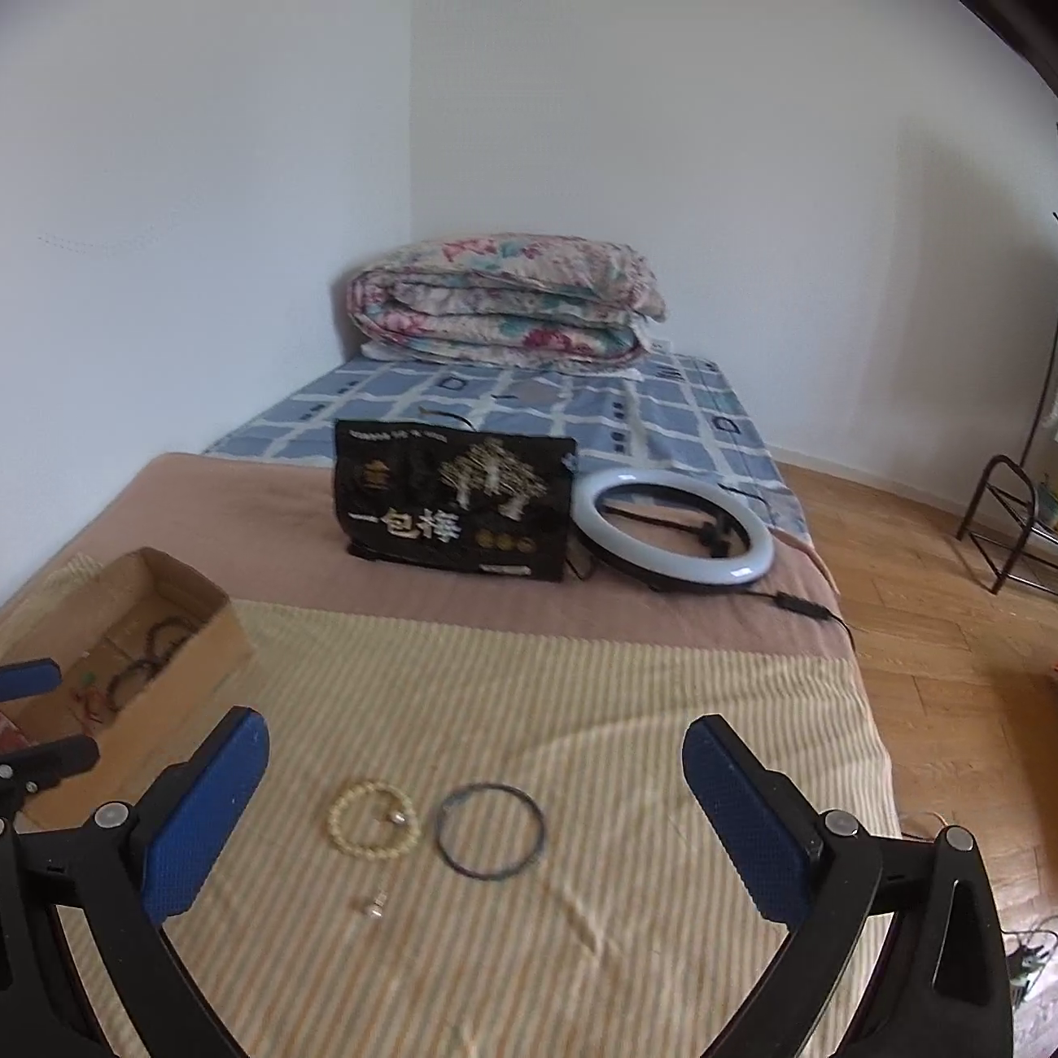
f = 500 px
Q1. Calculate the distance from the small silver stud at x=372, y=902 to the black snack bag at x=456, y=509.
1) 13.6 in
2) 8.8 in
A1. 1)

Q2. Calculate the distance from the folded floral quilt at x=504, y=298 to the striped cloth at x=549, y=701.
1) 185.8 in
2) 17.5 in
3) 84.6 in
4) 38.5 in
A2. 4)

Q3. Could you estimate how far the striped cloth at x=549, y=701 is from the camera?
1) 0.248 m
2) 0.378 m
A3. 2)

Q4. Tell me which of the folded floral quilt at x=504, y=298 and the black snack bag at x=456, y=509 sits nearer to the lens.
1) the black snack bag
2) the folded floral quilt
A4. 1)

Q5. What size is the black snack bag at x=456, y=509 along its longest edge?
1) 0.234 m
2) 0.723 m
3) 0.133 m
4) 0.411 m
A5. 1)

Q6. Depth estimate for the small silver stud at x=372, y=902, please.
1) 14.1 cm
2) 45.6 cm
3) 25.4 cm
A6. 3)

